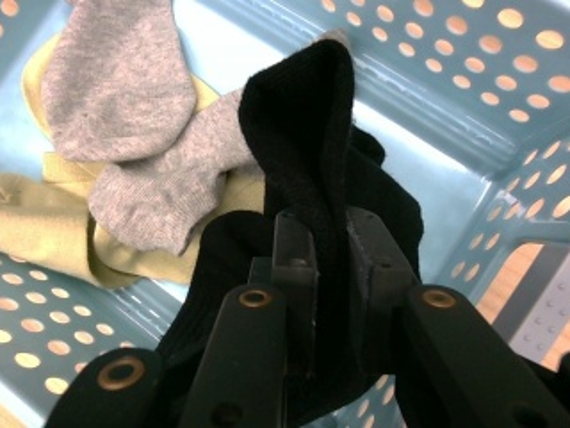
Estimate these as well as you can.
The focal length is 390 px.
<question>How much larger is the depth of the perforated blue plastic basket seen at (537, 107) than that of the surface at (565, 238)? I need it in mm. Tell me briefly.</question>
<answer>47 mm, approximately.</answer>
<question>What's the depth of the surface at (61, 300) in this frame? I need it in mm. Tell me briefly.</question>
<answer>Estimated at 187 mm.</answer>
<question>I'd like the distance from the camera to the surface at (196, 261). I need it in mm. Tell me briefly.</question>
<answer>I'd say 183 mm.</answer>
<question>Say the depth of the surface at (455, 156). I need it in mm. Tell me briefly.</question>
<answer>It's roughly 195 mm from the lens.</answer>
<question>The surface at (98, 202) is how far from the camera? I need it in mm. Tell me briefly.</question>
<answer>Around 176 mm.</answer>
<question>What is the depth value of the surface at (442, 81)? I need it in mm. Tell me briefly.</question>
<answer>Approximately 185 mm.</answer>
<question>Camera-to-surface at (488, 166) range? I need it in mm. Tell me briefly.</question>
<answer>Maybe 193 mm.</answer>
